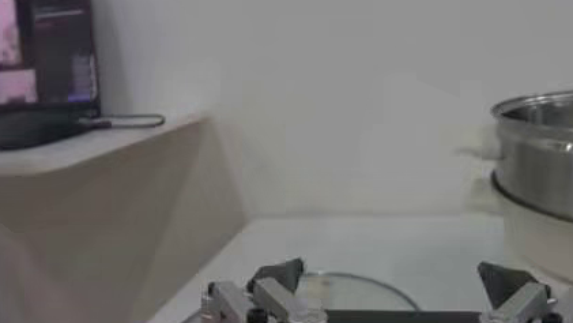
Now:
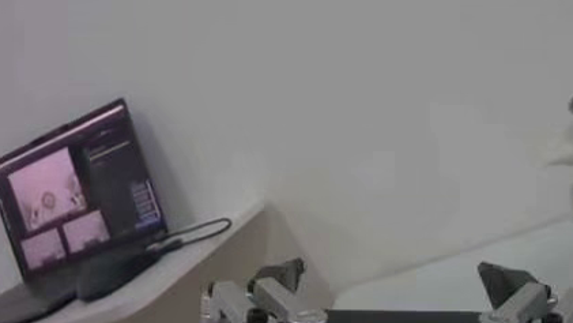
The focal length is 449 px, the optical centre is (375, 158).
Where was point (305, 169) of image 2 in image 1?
[253, 94]
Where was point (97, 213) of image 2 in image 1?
[30, 72]
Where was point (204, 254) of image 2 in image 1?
[131, 140]
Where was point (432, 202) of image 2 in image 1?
[361, 161]
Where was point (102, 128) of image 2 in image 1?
out of view
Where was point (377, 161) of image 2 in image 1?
[323, 108]
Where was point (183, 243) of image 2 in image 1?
[112, 125]
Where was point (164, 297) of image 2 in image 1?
[78, 175]
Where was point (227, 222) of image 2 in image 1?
[162, 119]
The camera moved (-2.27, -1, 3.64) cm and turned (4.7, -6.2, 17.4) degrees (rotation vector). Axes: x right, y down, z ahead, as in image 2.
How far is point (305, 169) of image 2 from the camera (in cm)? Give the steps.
Match in image 1: (253, 94)
Lens distortion: small
Without the rotation = (253, 94) rotated by (-4.7, 6.2, -17.4) degrees = (296, 163)
Disparity in x = 296 - 305 = -9 px, too small to triangulate
Estimated depth ≈ 76.7 cm
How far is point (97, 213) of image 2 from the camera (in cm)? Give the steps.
Match in image 1: (30, 72)
Lens distortion: small
Without the rotation = (30, 72) rotated by (-4.7, 6.2, -17.4) degrees = (98, 206)
Disparity in y = 206 - 213 = -7 px, too small to triangulate
Estimated depth ≈ 82.3 cm
